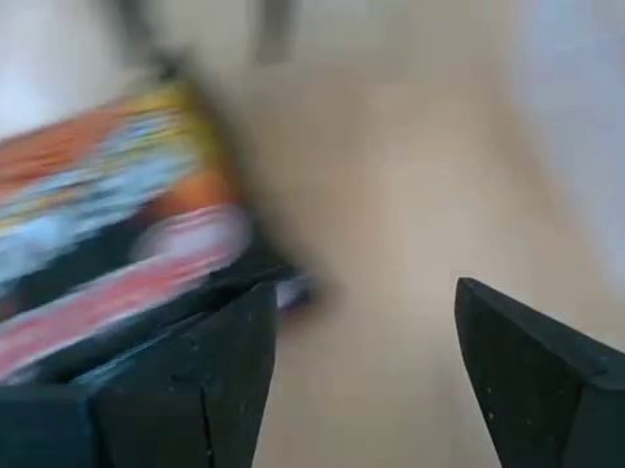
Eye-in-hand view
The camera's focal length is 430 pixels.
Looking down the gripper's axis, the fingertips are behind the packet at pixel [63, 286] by 1.0cm.
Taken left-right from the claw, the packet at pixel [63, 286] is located 8.4cm left.
